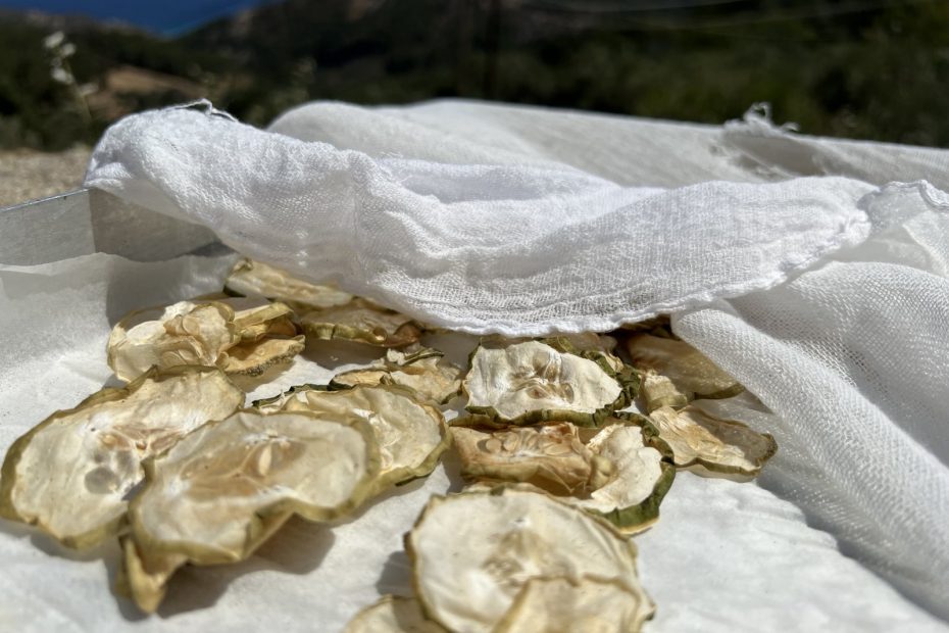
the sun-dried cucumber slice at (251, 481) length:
2.0 inches
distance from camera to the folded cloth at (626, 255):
13.6 inches
